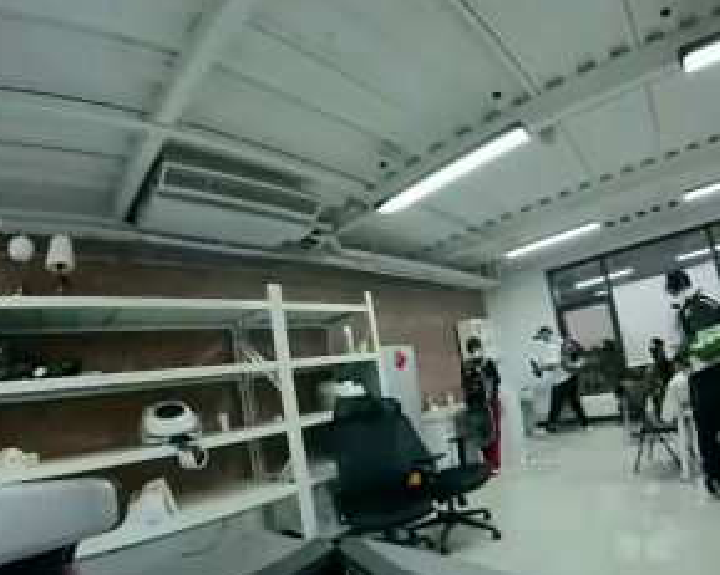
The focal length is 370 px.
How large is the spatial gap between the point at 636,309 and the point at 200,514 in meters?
5.814

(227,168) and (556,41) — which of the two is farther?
(227,168)

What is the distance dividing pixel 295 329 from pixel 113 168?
198.7 cm

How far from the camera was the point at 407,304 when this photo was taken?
15.850ft

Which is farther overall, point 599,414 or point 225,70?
point 599,414

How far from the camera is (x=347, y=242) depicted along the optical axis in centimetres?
449.3

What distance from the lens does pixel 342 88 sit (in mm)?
2185

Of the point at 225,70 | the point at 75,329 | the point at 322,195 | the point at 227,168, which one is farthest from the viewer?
the point at 322,195

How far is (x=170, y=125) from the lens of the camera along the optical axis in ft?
6.107

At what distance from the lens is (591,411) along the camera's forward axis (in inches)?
194.07

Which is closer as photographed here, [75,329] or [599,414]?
[75,329]

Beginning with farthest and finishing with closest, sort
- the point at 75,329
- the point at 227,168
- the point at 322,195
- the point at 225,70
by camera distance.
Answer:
1. the point at 322,195
2. the point at 227,168
3. the point at 75,329
4. the point at 225,70

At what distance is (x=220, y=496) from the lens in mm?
2116

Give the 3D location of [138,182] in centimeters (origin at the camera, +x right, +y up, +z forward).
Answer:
(-142.0, 72.2, 223.7)

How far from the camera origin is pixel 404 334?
180.61 inches

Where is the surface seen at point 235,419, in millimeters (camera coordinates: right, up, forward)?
(-976, -1010, 2699)

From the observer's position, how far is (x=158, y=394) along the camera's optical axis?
2.357 metres

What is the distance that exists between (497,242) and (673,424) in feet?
10.749

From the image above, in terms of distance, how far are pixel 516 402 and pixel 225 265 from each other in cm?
414.2

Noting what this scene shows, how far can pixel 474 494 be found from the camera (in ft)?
9.914

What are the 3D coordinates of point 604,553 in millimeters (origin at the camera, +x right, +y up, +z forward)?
(1438, -1460, 1599)

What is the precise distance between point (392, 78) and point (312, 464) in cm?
282.8

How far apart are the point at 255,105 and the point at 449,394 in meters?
4.137
